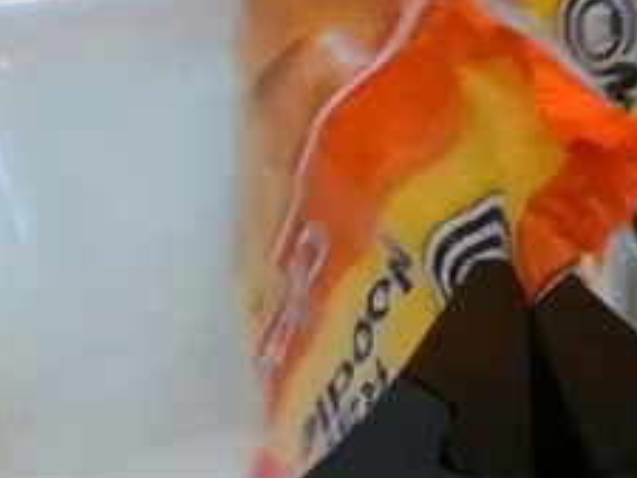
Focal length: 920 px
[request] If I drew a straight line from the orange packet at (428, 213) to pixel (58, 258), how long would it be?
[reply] Approximately 181 mm.
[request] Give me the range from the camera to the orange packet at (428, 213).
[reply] Approximately 122 mm.
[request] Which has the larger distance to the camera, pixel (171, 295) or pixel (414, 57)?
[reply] Pixel (171, 295).
